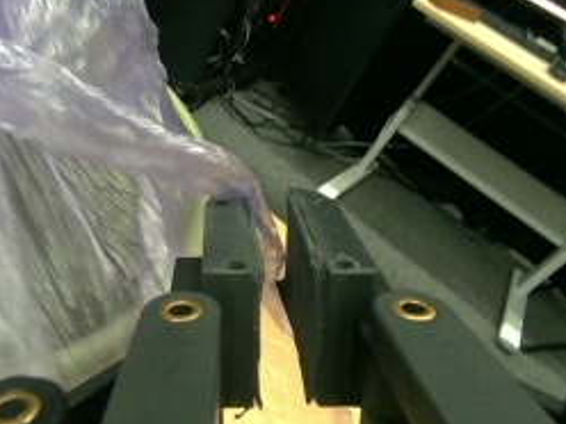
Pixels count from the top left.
From where the picture was taken, the surface at <439, 174> is about 2.15 m away.
In the comparison between the surface at <475, 5> and the surface at <265, 121>, the closer to the camera is the surface at <475, 5>.
For the surface at <441, 5> versus the surface at <329, 26>, closer to the camera is the surface at <441, 5>.
The depth of the surface at <322, 327> is 0.08 m.
The distance of the surface at <329, 26> from the surface at <439, 174> is about 0.78 m.
Along the camera's viewing axis, the surface at <370, 3> is 1.66 m out.
